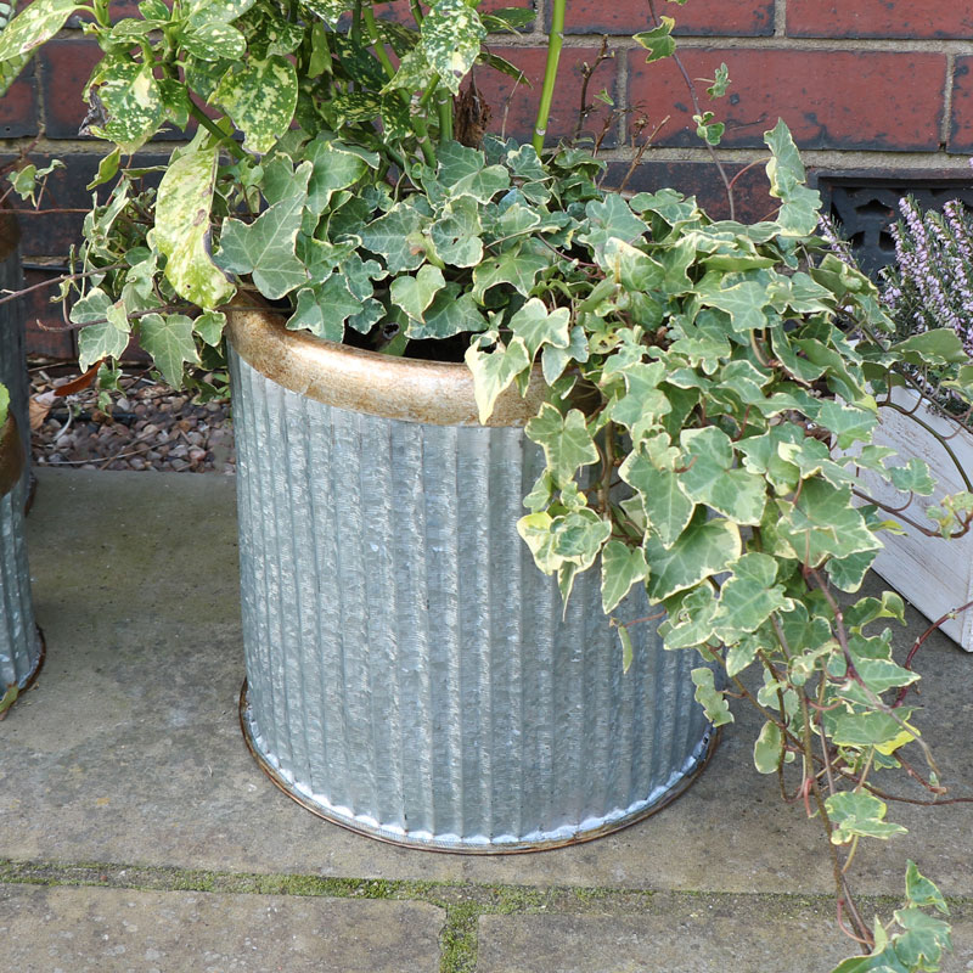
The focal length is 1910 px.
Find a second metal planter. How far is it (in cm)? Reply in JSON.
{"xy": [431, 616], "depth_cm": 110.3}
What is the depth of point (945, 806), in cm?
121.0
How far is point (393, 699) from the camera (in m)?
1.137
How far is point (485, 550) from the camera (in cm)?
107.9
